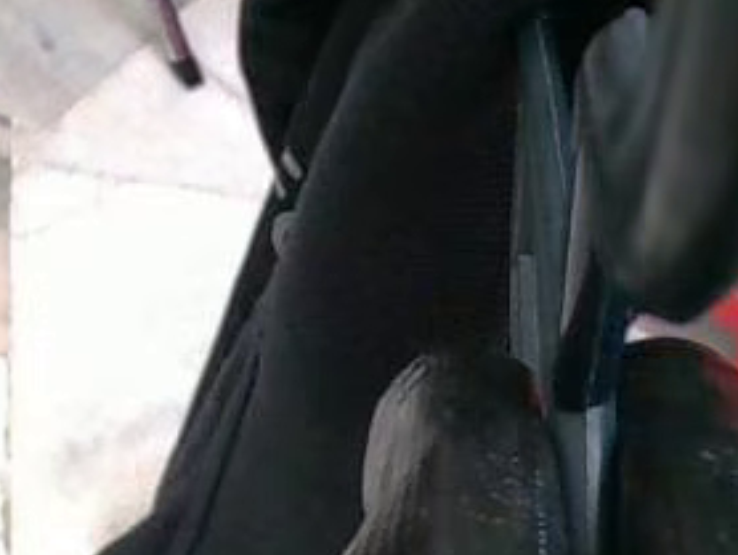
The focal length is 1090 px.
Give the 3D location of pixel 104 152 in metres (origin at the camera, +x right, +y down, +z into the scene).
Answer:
(-0.261, -0.125, 1.121)

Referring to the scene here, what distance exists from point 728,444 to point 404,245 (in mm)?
74

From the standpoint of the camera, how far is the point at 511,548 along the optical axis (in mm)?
64

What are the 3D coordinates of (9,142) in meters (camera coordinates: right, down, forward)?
(-0.353, -0.134, 1.116)

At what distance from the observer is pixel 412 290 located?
0.142m

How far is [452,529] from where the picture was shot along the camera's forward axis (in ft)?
0.213

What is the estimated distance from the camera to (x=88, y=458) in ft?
3.044

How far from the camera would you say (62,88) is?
116.6cm

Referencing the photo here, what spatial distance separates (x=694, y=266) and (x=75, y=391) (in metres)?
0.944

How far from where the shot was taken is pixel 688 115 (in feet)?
0.194

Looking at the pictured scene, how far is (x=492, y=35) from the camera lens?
118 millimetres

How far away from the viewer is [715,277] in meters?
0.064

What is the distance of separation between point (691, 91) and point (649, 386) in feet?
0.086

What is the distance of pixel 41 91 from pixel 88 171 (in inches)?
4.71

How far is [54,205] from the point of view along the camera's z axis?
107.5cm

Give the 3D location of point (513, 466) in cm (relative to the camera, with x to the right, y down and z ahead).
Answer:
(1.0, 1.2, 7.0)
